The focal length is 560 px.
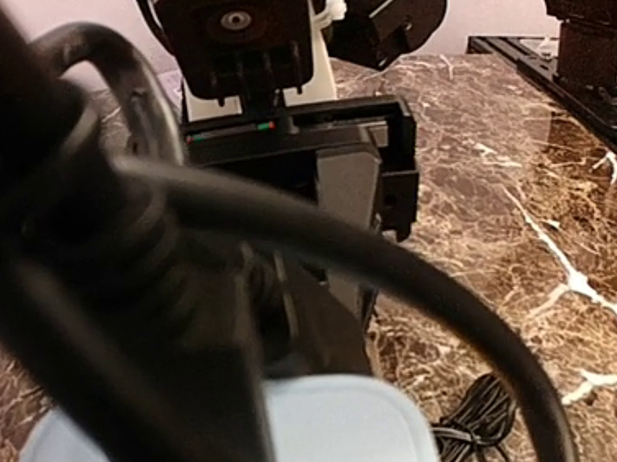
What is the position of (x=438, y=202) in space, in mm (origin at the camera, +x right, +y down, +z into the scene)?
(82, -19, 350)

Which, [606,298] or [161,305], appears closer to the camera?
[161,305]

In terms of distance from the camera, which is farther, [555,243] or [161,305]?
[555,243]

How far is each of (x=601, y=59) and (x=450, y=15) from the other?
265mm

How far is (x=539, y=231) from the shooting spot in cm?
31.8

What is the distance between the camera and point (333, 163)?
0.560 feet

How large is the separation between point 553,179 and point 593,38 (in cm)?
19.3

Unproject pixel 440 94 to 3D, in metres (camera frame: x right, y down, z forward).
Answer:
(0.126, -0.129, 0.514)

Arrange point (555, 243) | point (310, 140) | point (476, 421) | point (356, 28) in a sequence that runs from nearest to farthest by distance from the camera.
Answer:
point (310, 140) → point (476, 421) → point (356, 28) → point (555, 243)

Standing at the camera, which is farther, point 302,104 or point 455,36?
point 455,36

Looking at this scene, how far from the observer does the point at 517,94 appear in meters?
0.514

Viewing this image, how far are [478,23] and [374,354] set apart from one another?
1.961ft

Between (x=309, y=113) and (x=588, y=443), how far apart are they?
0.165 m

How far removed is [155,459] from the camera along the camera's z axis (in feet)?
0.113

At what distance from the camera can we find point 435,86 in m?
0.534

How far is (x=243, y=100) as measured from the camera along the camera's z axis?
0.615ft

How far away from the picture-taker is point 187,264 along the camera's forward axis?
0.139 ft

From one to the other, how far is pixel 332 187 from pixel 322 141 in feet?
0.059

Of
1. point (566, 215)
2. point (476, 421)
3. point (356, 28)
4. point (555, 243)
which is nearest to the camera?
point (476, 421)

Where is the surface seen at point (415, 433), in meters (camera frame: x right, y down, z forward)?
(0.011, 0.020, 0.053)

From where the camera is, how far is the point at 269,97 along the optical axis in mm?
184

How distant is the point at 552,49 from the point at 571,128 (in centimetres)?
22.4

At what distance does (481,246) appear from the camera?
0.308 meters
